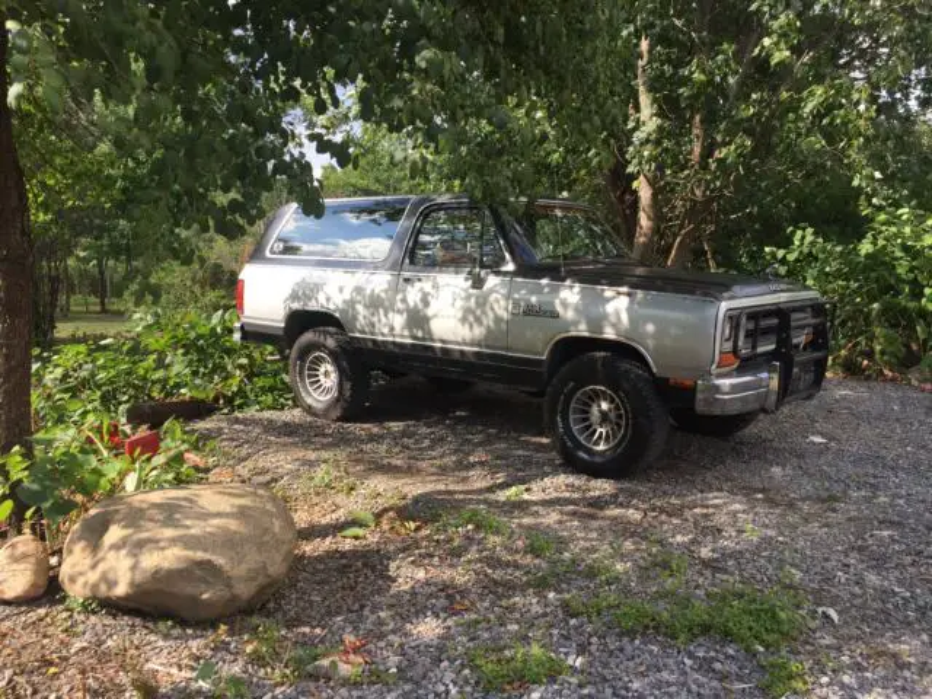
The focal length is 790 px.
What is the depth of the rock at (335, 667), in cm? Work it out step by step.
Edges: (307, 667), (363, 667)
Real size: about 20.6 cm
Apparent size = 363 - 307 = 56 px
Distance = focal length * real size / apparent size = 790 * 20.6 / 56 = 290.6 cm
